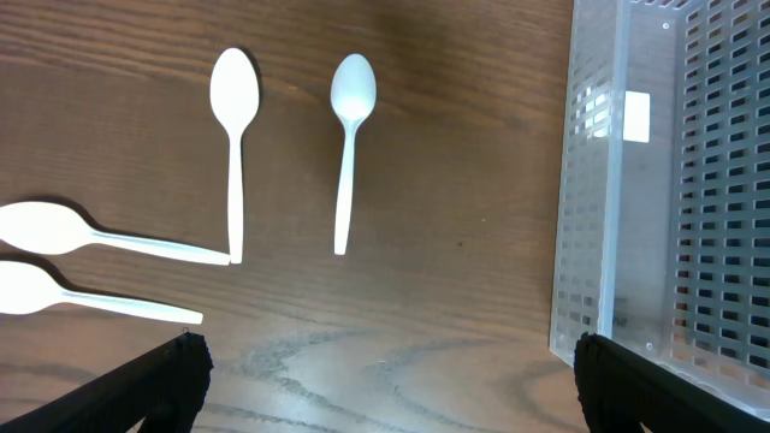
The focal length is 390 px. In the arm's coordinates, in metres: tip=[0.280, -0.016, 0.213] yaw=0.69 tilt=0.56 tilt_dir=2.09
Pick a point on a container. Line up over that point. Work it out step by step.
Container: pixel (662, 270)
Where the gripper would land: (357, 283)
Gap right in the picture: about 0.267 m
Gap up in the picture: about 0.011 m
Picture right, in the arm's axes = (cos(yaw), sin(yaw)) = (cos(0.69), sin(0.69)) = (0.771, 0.637)
Picture up, in the arm's axes = (-sin(yaw), cos(yaw)) = (-0.637, 0.771)
Move = gap right * picture right + gap up * picture up = 0.267 * (0.771, 0.637) + 0.011 * (-0.637, 0.771) = (0.199, 0.179) m
New position = tip + move = (0.280, -0.016) + (0.199, 0.179) = (0.479, 0.163) m
Distance to move = sqrt(0.199^2 + 0.179^2) = 0.268 m
Already lined up (within 0.02 m)? 0.268 >= 0.02, so no
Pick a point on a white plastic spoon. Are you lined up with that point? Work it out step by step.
White plastic spoon: pixel (43, 227)
Where the gripper would land: (357, 283)
Gap right in the picture: about -0.239 m
Gap up in the picture: about 0.042 m
Picture right, in the arm's axes = (cos(yaw), sin(yaw)) = (cos(0.69), sin(0.69)) = (0.771, 0.637)
Picture up, in the arm's axes = (-sin(yaw), cos(yaw)) = (-0.637, 0.771)
Move = gap right * picture right + gap up * picture up = -0.239 * (0.771, 0.637) + 0.042 * (-0.637, 0.771) = (-0.211, -0.120) m
New position = tip + move = (0.280, -0.016) + (-0.211, -0.120) = (0.069, -0.136) m
Distance to move = sqrt((-0.211)^2 + (-0.120)^2) = 0.243 m
Lined up (within 0.02 m)? 0.243 >= 0.02, so no
